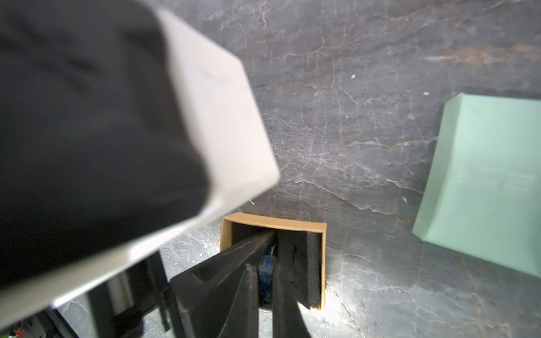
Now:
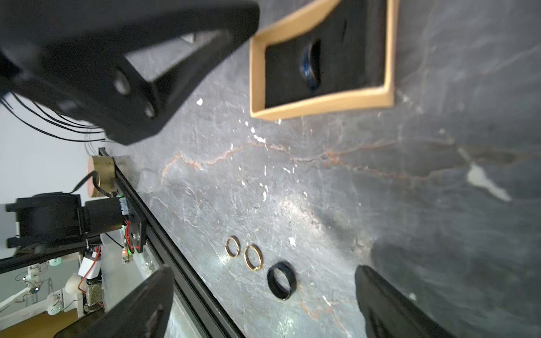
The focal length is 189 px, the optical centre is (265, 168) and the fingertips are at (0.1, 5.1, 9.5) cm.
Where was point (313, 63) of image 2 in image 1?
[272, 264]
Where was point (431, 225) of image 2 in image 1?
out of view
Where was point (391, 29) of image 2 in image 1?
[323, 272]
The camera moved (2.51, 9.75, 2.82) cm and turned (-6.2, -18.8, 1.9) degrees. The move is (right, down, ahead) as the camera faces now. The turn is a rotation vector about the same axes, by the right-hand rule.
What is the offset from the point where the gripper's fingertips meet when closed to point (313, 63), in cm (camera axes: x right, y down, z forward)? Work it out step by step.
Match in image 1: (272, 264)
Lens distortion: small, but non-square pixels can throw off triangulation
Depth by eye: about 9.7 cm
Right of the camera: about 2.5 cm
Down from the camera: about -5.0 cm
From the fingertips = (right, down, depth) - fingertips = (2.5, -5.0, 9.7) - (0.1, 5.1, 9.5) = (2.4, -10.1, 0.2) cm
Would closing now pinch that exact spot? no
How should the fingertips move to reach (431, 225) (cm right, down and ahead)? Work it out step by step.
Match in image 1: out of view, so can't triangulate
Depth by eye: about 8.8 cm
Right of the camera: about 7.8 cm
Down from the camera: about 2.5 cm
From the fingertips = (right, down, depth) - fingertips = (7.8, 2.5, 8.8) - (0.1, 5.1, 9.5) = (7.7, -2.6, -0.7) cm
Would closing now pinch that exact spot? no
